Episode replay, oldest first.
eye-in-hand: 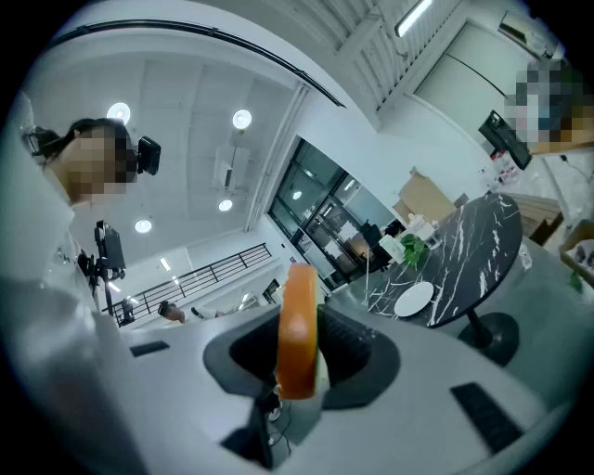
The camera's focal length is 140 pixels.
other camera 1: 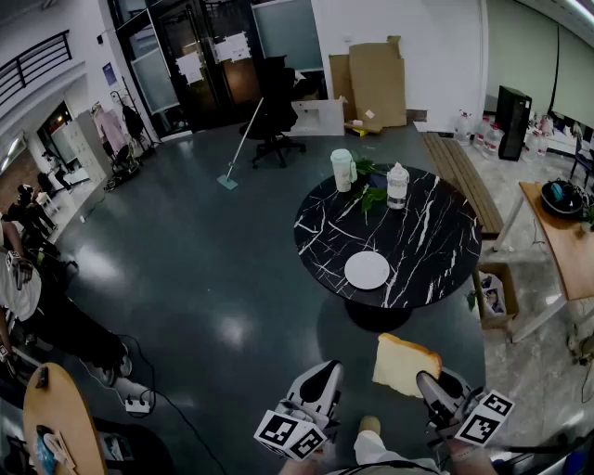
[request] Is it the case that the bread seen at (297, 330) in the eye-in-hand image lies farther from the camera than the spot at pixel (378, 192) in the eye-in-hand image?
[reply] No
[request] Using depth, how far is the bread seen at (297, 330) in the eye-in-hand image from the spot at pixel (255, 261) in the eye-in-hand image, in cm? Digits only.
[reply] 571
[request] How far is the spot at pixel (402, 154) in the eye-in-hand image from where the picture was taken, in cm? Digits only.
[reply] 231
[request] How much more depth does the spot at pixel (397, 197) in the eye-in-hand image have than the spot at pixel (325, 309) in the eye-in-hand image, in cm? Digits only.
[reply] 259
